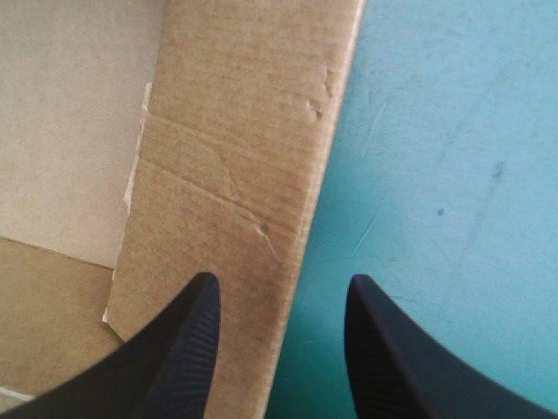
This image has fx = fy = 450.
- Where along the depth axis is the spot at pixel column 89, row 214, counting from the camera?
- It's 263 millimetres away.
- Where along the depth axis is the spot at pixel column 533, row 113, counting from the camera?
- It's 241 millimetres away.
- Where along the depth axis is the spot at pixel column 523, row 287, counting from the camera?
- It's 252 millimetres away.
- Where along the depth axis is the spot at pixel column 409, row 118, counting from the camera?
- It's 247 millimetres away.
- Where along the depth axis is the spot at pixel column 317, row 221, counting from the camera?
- It's 258 millimetres away.
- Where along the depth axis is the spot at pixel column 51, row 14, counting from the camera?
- It's 251 millimetres away.
